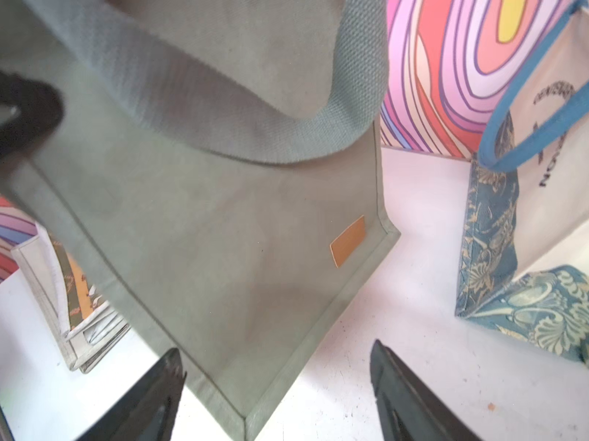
1. Must the jaws be moved left so they line up with the canvas bag located at (554, 262)?
[A] No
[B] Yes
A
2. Say the depth of the canvas bag located at (554, 262).
[A] 0.098 m
[B] 0.216 m
B
